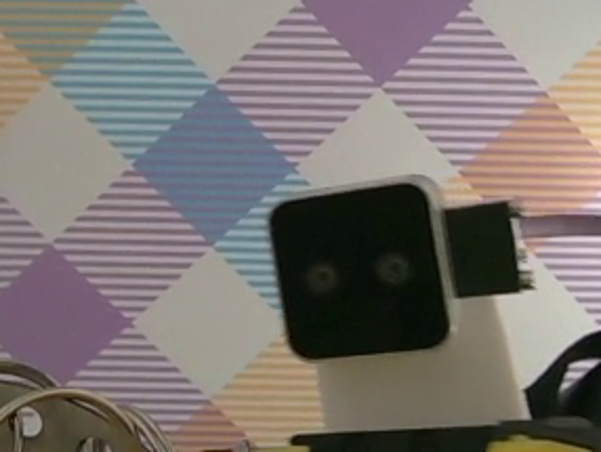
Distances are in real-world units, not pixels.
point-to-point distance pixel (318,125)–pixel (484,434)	45.3 cm
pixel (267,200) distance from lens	63.4 cm
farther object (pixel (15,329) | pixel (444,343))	pixel (15,329)
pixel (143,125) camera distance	61.5 cm
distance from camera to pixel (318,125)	62.5 cm
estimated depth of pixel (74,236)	62.8 cm
